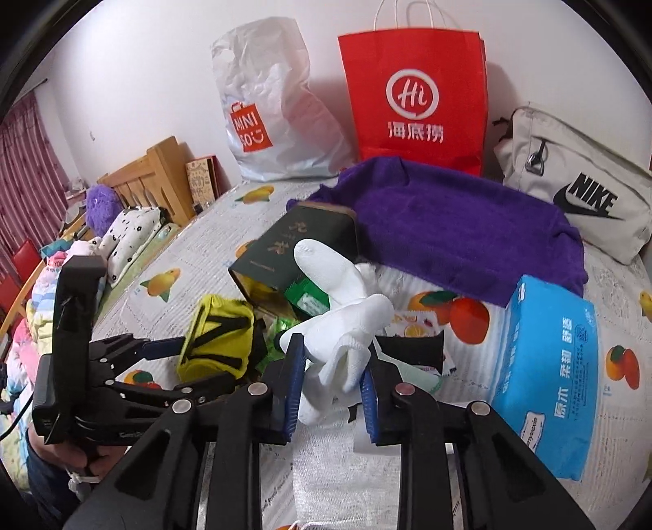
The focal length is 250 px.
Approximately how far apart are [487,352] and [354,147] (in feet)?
1.406

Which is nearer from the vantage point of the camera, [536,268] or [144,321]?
[536,268]

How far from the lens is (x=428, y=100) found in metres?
0.289

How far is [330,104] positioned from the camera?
468 mm

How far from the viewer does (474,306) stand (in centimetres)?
21.9

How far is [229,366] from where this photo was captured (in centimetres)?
19.6

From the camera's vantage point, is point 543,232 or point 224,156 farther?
point 224,156

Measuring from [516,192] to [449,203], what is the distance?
0.377 ft

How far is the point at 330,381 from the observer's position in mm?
99

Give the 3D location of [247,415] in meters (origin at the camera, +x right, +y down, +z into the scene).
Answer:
(-0.025, 0.041, 0.064)

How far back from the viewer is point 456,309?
8.71 inches

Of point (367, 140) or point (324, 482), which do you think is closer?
point (324, 482)

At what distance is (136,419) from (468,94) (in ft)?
1.616

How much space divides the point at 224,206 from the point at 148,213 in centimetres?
90.2

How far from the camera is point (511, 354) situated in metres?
0.137

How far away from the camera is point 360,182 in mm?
373

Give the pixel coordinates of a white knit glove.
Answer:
[346, 326]

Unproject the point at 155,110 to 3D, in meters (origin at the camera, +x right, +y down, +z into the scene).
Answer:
(-0.706, -0.671, 0.649)
